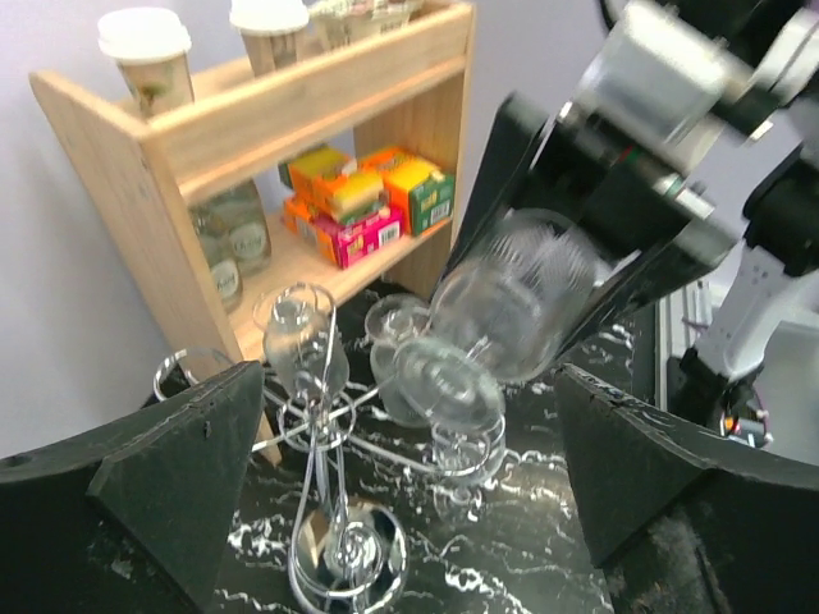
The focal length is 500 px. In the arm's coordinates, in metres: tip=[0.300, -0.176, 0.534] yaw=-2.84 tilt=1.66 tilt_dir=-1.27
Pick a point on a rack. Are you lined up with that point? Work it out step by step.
Rack: at (397, 86)
Where the gripper would land if it went straight down: below the picture
Offset right in the picture ≈ -0.016 m
Offset up in the picture ≈ 0.440 m
Picture right, in the arm's axes = (cos(yaw), sin(yaw)) = (cos(-2.84), sin(-2.84)) = (-0.955, -0.297)
Picture up, in the arm's axes = (-sin(yaw), cos(yaw)) = (0.297, -0.955)
Move = offset right × picture right + offset up × picture up = -0.016 × (-0.955, -0.297) + 0.440 × (0.297, -0.955) = (0.146, -0.415) m
Target = tip + move = (0.300, -0.176) + (0.146, -0.415) = (0.446, -0.591) m
Distance to move = √(0.146² + (-0.415)²) = 0.440 m
Lined up (within 0.02 m)? 0.440 ≥ 0.02, so no
